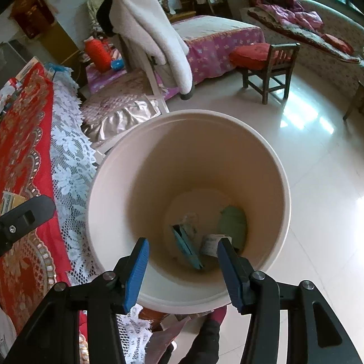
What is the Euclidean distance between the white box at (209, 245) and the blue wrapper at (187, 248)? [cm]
4.8

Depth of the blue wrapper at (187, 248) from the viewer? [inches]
13.5

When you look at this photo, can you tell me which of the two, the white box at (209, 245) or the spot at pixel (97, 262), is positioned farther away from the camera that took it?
white box at (209, 245)

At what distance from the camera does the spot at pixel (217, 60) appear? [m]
1.130

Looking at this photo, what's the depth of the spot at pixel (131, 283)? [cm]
7.1

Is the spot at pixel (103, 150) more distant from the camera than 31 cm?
Yes

